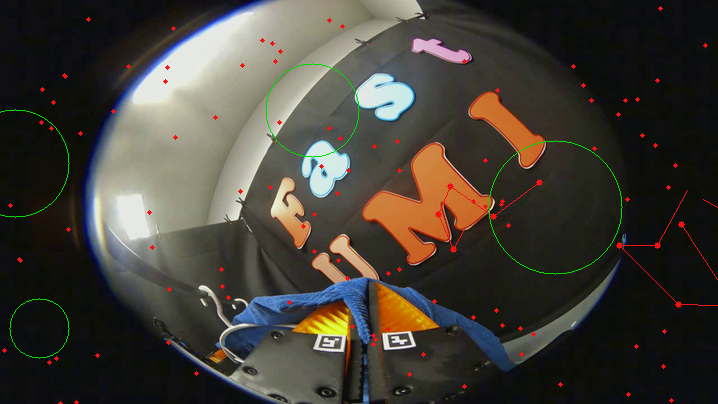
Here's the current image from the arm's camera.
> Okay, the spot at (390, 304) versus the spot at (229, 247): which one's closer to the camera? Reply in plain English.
Out of the spot at (390, 304) and the spot at (229, 247), closest to the camera is the spot at (390, 304).
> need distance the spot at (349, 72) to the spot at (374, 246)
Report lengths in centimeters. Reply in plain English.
The direct distance between the spot at (349, 72) and the spot at (374, 246) works out to 95.3 cm.
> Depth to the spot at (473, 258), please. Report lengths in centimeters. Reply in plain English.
The spot at (473, 258) has a depth from the camera of 53.7 cm.
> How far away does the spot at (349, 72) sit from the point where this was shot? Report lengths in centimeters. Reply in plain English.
The spot at (349, 72) lies at roughly 65.9 cm from the camera.
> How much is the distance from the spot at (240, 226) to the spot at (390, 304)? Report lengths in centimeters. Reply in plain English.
A straight line from the spot at (240, 226) to the spot at (390, 304) would be 134.7 cm long.
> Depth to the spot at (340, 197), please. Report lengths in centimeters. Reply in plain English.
The spot at (340, 197) is at a depth of 74.1 cm.
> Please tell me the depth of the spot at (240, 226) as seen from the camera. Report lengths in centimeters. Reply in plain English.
Looking through the camera, the spot at (240, 226) is about 109.6 cm away.
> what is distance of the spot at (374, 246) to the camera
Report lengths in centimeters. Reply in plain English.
The distance between the lens and the spot at (374, 246) is 69.9 cm.
